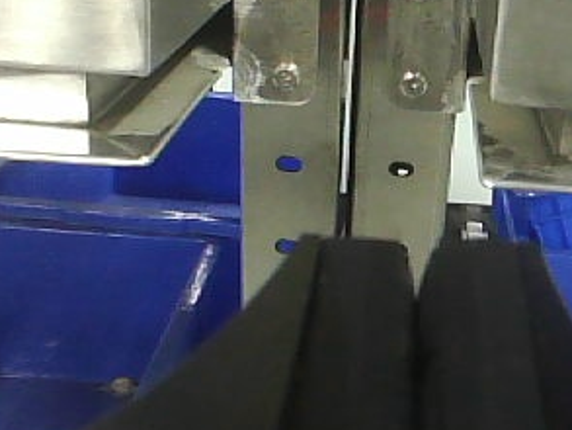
### Checking: how far is the surface at <451, 421> from my camera right now, in cm? Just the number.
8

### The surface at <451, 425> is how far from the surface at <6, 186>, in cm? Just the number.
96

### Along the viewing direction, how far away is the surface at <40, 34>, in cm? Just the number.
30

### Can you measure the surface at <98, 257> to the surface at <194, 378>, in cm? Just the number.
88

### Which is further into the scene, the surface at <6, 186> or the surface at <539, 257>?
surface at <6, 186>

